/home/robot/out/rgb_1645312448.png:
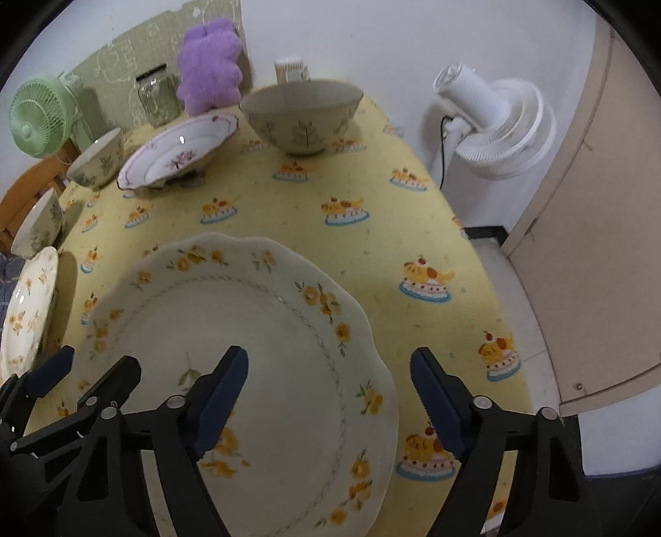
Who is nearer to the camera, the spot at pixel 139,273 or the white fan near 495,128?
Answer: Closer: the spot at pixel 139,273
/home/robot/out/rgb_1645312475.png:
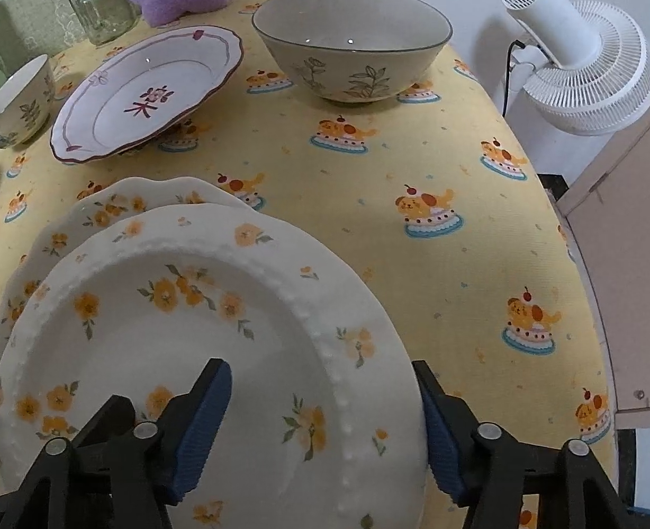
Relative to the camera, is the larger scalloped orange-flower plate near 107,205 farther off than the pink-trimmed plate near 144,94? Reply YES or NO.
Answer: NO.
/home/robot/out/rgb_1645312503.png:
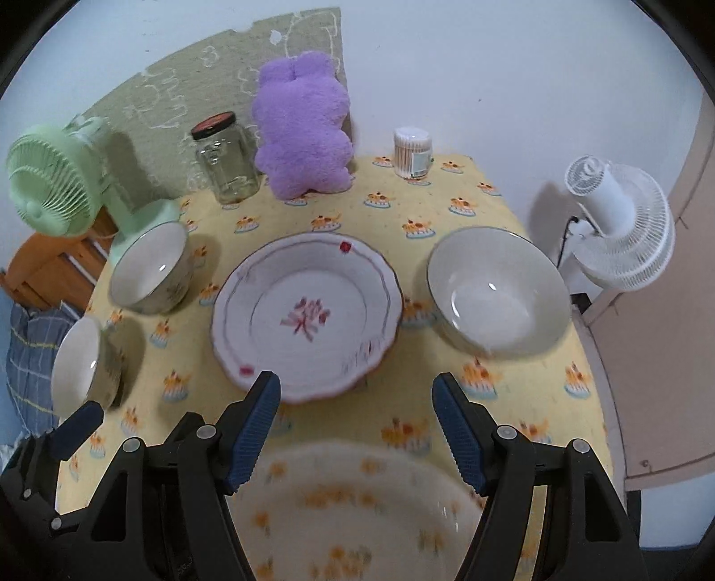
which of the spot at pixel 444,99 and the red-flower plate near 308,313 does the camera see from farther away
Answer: The spot at pixel 444,99.
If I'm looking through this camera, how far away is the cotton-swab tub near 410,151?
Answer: Close to 34.4 cm.
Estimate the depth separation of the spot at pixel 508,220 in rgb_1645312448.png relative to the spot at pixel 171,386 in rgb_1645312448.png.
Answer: Roughly 86.4 cm.
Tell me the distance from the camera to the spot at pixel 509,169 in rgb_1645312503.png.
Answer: Maybe 46.0 cm.
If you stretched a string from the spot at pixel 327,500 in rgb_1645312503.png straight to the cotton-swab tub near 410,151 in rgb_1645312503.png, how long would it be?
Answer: Somewhere around 41.3 cm.
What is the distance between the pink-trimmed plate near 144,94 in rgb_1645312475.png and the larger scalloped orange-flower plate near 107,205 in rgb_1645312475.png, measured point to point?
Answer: approx 14.7 cm
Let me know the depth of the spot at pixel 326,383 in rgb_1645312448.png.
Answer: Depth: 12.6 cm.
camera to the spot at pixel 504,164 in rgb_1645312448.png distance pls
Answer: Maybe 37.5 cm.
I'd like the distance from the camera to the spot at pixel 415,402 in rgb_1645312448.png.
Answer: About 13.0 cm from the camera.
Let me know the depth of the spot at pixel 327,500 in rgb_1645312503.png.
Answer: It's roughly 15.5 cm from the lens.
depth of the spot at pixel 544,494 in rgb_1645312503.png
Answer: It's roughly 15.3 cm from the lens.
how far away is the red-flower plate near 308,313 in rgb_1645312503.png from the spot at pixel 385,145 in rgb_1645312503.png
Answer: Around 34.2 cm, point to point.
